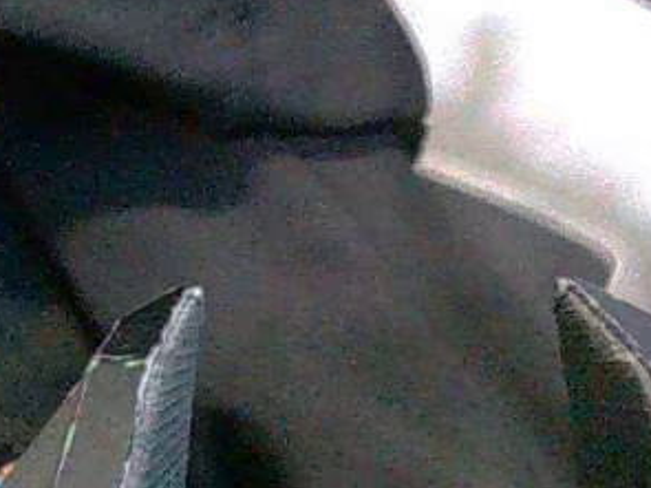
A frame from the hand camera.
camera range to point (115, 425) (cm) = 8.1
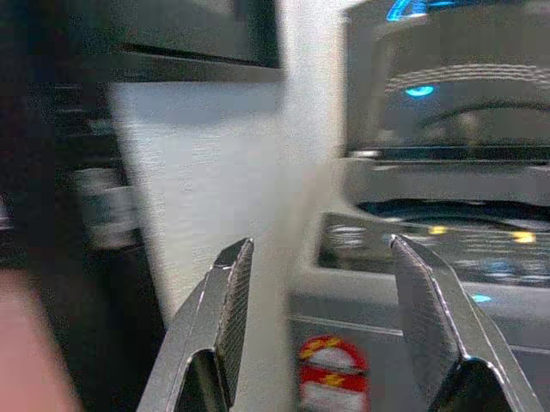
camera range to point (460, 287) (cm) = 8.5
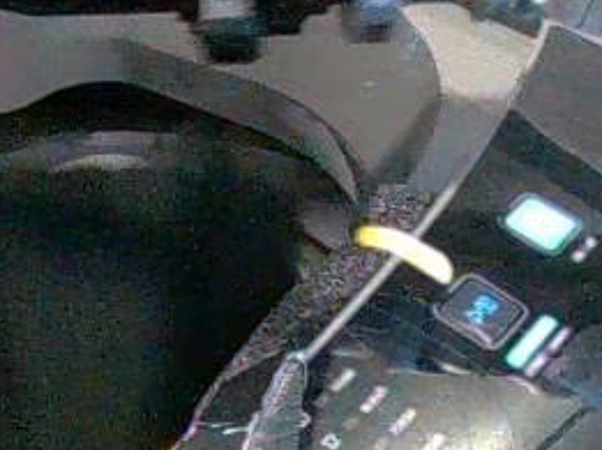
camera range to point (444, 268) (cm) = 23.0
